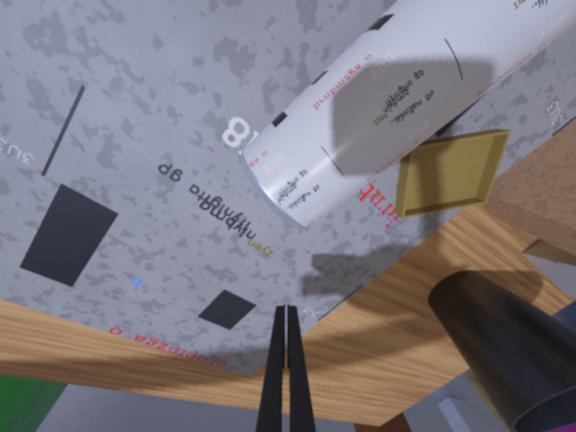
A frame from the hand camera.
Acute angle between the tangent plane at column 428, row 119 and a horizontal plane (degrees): 22 degrees
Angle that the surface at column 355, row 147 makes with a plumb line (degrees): 86 degrees
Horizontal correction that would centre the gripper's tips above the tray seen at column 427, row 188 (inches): 5.1 inches
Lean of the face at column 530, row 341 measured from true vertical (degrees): 7 degrees
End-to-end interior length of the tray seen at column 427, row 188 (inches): 2.4 inches
